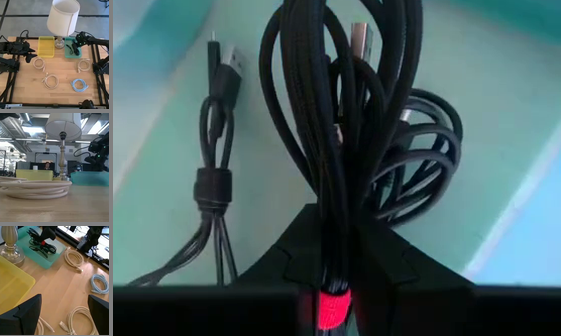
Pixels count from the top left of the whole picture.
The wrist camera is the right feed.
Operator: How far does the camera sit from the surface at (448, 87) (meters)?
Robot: ~0.146 meters
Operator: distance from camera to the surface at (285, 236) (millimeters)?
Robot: ~79 millimeters
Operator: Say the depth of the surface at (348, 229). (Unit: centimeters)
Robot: ~9.1 centimeters
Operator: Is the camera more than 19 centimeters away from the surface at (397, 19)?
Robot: No
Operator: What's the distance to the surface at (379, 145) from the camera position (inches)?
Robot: ~3.5 inches
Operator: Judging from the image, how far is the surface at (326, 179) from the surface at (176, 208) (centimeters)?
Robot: ~11.1 centimeters
